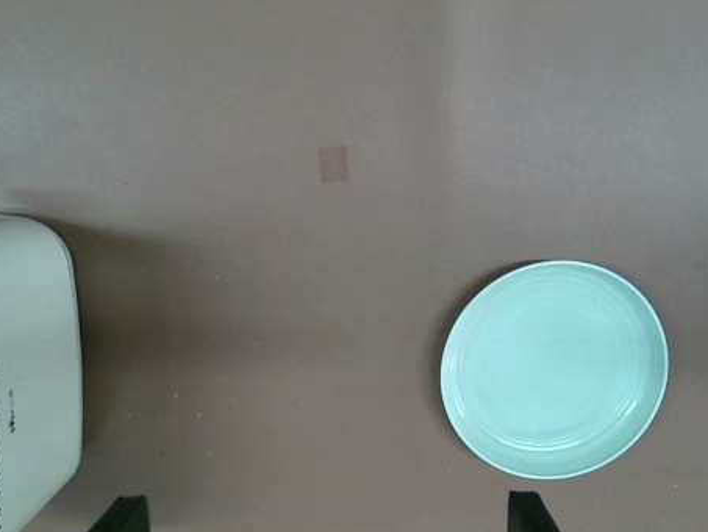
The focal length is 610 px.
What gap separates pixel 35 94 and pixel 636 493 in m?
0.644

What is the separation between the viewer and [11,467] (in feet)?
1.385

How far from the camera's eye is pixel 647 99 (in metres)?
0.503

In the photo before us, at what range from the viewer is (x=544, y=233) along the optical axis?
0.522m

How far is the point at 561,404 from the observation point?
53.9cm

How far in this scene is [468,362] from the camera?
1.739 ft

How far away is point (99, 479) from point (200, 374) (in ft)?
0.470

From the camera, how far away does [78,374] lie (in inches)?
20.57

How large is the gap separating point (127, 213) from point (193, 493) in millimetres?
265

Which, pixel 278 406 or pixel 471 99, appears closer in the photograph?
pixel 471 99

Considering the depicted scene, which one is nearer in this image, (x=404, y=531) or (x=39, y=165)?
(x=39, y=165)

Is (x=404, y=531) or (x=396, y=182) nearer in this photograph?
(x=396, y=182)

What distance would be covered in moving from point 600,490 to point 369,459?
0.728ft

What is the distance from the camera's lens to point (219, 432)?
55.5 centimetres

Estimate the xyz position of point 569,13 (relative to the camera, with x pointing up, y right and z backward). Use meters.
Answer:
(0.207, 0.177, -0.493)

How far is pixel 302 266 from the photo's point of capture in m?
0.530

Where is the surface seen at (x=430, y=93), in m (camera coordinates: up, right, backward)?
(0.143, 0.064, -0.505)

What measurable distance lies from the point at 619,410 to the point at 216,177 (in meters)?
0.412

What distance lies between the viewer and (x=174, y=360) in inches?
21.45

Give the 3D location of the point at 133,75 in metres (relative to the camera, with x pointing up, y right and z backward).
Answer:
(0.156, -0.182, -0.506)

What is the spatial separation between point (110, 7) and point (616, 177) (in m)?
0.444
